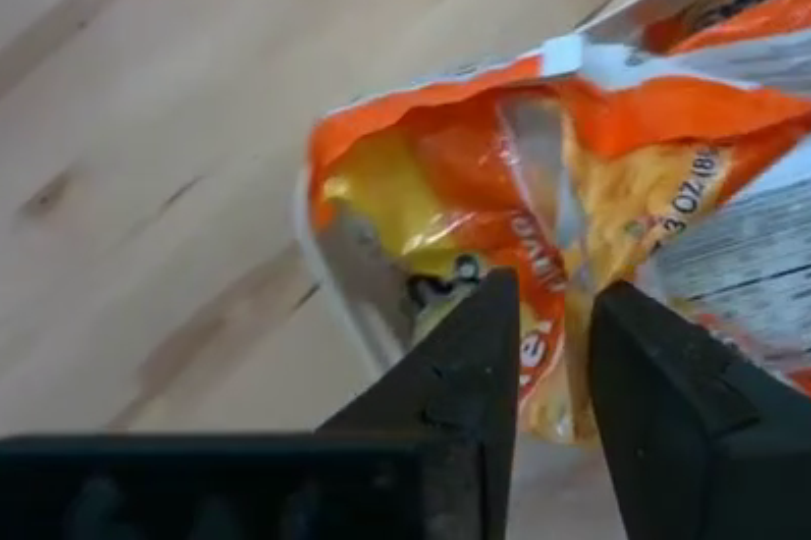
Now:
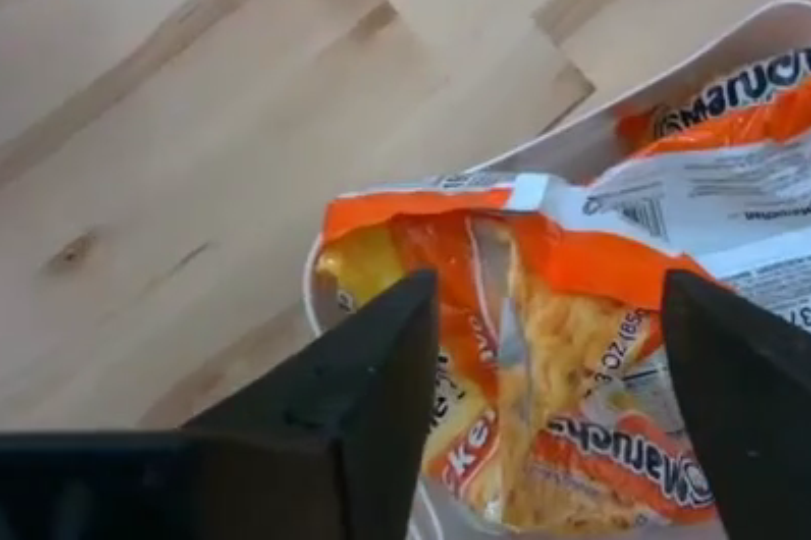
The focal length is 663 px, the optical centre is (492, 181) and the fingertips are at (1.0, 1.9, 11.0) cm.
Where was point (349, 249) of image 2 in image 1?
[357, 168]
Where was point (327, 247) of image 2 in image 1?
[326, 174]
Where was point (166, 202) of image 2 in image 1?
[144, 136]
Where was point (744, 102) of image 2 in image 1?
out of view
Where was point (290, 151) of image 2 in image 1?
[278, 73]
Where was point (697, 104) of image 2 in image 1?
out of view
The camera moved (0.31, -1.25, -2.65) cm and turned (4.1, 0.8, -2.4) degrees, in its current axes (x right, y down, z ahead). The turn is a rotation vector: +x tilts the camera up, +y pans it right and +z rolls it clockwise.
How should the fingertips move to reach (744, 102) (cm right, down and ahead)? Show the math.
Same point in image 1: out of view, so can't triangulate
Estimated depth ≈ 21.6 cm
Right of the camera = (x - centre x) × depth / focal length = (744 - 492) × 21.6 / 663 = 8.2 cm
Down from the camera = (y - centre y) × depth / focal length = (102 - 181) × 21.6 / 663 = -2.6 cm
Offset = (right, down, depth) - fingertips = (8.2, -2.6, 21.6) - (1.0, 1.9, 11.0) = (7.2, -4.5, 10.6) cm
Between the fingers? no
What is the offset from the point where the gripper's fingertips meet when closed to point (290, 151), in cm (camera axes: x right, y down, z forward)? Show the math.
Same point in image 1: (278, 73)
Lens distortion: small
Without the rotation = (278, 73) rotated by (-4.1, -0.8, 2.4) degrees = (274, 112)
Disparity in y = 112 - 151 = -39 px
Pixels from centre = 112 - 181 = -69 px
Depth = (focal length × move down - pixels from centre × move ahead) / disparity = (663 × (-1.25) - (-69) × (-2.65)) / (-39) = (-828.75 - 182.85) / (-39) = -1011.6 / (-39) = 25.9 cm
Right of the camera = (x - centre x) × depth / focal length = (290 - 492) × 25.9 / 663 = -7.9 cm
Down from the camera = (y - centre y) × depth / focal length = (151 - 181) × 25.9 / 663 = -1.2 cm
Offset = (right, down, depth) - fingertips = (-7.9, -1.2, 25.9) - (1.0, 1.9, 11.0) = (-8.9, -3.1, 14.9) cm
Between the fingers? no
